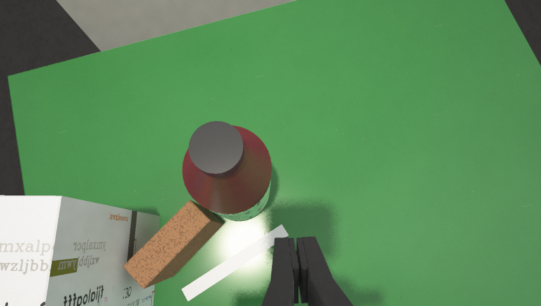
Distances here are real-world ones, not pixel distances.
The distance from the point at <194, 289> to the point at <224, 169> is 21cm.
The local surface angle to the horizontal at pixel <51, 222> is 2°.
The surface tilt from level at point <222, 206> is 63°.
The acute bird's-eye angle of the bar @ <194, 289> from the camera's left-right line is 32°.
